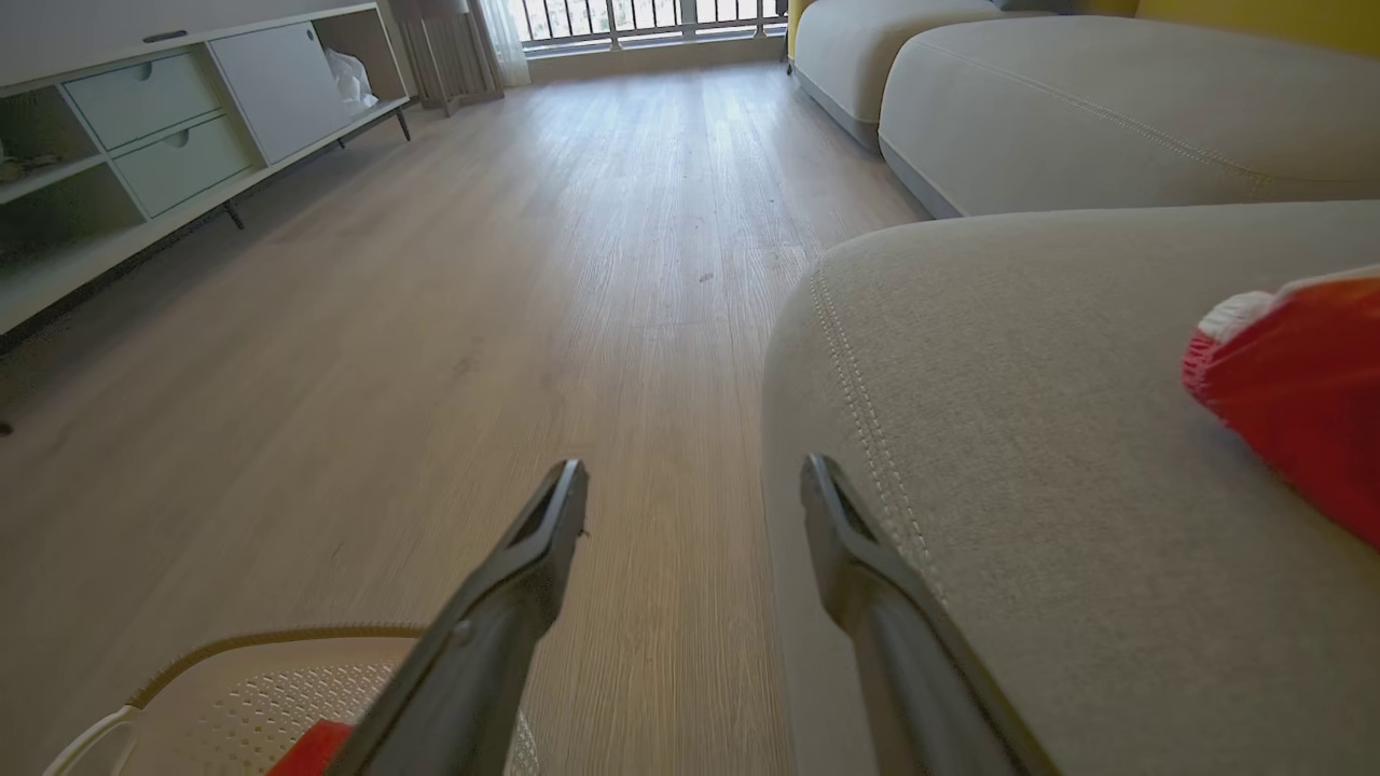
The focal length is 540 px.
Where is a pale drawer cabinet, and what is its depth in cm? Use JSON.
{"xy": [171, 118], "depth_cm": 122.0}
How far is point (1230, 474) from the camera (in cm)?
17.7
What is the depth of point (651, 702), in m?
0.488
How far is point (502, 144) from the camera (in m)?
2.091
